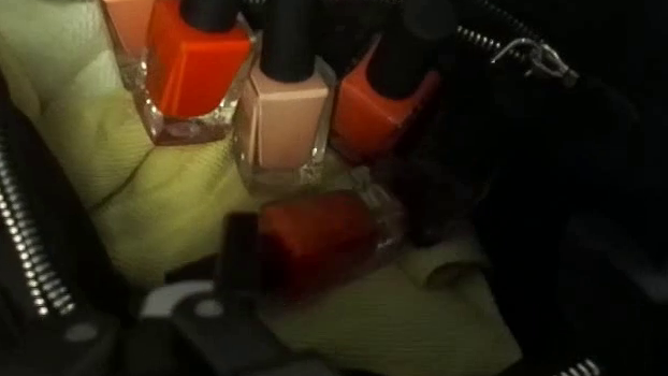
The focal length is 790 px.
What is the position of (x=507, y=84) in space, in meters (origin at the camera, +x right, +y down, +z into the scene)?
(0.053, -0.032, 0.247)

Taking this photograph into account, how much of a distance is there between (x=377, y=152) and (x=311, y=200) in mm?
28

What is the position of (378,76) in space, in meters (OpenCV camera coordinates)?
(0.014, -0.035, 0.251)

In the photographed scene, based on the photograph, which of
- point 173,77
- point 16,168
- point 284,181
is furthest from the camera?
point 284,181

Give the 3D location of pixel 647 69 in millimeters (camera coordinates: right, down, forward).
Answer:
(85, -33, 221)

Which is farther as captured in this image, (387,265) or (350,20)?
(387,265)

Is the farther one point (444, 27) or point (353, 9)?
point (353, 9)

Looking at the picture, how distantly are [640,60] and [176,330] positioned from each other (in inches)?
6.30

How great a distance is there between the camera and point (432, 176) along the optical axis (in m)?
0.267

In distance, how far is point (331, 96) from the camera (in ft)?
0.848

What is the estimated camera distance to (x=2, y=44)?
0.265m

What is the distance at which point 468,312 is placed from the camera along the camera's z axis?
290 millimetres

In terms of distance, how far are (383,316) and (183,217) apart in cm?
7.8

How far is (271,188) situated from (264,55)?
49 millimetres

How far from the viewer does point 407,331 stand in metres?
0.281

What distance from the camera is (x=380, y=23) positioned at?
25.2 cm

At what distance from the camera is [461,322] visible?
0.288m

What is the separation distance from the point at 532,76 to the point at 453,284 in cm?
8.5

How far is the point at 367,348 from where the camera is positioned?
10.93 inches

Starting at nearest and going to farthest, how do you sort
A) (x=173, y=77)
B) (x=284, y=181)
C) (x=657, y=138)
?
(x=657, y=138) < (x=173, y=77) < (x=284, y=181)

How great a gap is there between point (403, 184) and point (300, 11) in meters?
0.071

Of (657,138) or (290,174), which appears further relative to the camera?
(290,174)

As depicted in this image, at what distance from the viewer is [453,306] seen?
0.289 meters
